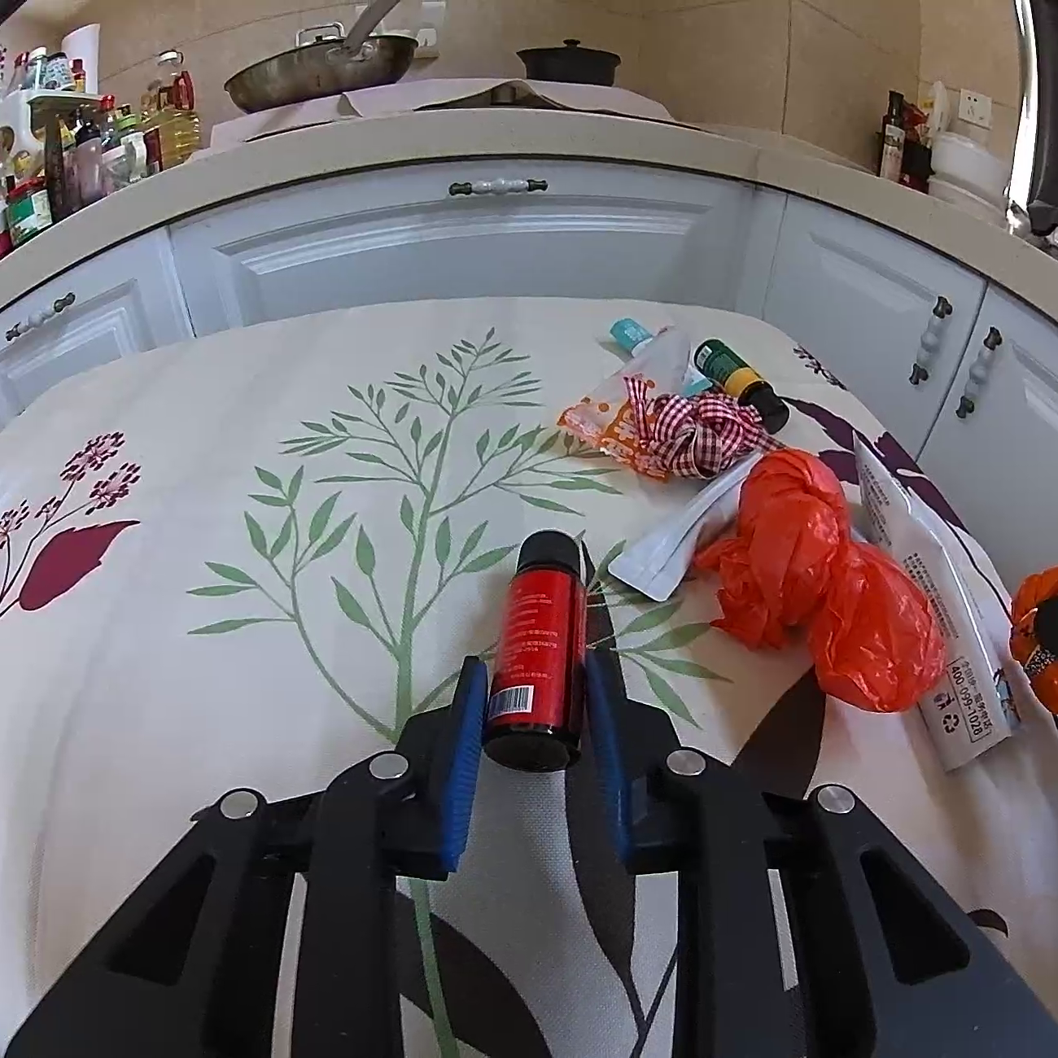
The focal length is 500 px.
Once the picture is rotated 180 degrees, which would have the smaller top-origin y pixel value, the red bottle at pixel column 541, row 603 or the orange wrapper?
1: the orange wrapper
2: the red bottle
2
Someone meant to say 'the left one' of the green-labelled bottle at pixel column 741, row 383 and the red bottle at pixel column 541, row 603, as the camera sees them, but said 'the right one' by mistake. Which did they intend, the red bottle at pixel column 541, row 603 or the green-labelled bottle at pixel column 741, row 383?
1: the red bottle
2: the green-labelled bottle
1
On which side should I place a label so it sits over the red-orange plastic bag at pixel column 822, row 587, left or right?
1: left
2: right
2
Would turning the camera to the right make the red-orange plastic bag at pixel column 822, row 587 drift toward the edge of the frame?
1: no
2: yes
1
